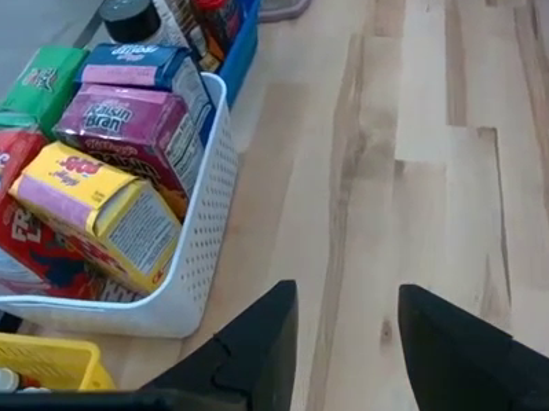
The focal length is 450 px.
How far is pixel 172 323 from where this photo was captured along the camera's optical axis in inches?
11.44

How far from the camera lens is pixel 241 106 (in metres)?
0.45

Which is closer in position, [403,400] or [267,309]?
[267,309]

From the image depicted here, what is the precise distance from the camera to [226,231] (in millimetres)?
369

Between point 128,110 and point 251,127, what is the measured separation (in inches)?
6.77

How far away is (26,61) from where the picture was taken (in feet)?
6.84

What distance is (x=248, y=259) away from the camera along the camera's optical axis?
35.1 centimetres

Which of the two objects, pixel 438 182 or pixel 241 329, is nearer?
pixel 241 329

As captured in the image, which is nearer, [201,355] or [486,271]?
[201,355]

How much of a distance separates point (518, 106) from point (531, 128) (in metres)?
0.03

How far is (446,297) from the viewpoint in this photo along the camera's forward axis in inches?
12.01

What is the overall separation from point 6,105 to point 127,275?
13.4 centimetres

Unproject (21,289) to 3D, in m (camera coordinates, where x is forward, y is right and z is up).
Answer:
(0.302, -0.165, -0.055)

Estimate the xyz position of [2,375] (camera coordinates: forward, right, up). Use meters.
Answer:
(0.287, -0.170, -0.107)

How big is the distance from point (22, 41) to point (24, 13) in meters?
0.24

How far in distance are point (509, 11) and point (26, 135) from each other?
0.48 m

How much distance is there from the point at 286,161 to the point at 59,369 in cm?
23.5

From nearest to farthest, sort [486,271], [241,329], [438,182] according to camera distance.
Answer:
[241,329]
[486,271]
[438,182]

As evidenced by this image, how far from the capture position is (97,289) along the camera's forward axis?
1.109 feet

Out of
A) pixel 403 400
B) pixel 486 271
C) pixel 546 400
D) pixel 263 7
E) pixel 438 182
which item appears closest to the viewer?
pixel 546 400

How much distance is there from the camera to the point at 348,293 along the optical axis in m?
0.32

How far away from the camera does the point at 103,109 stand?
27.6cm

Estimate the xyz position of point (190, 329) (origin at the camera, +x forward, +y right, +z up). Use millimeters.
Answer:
(311, -58, -86)
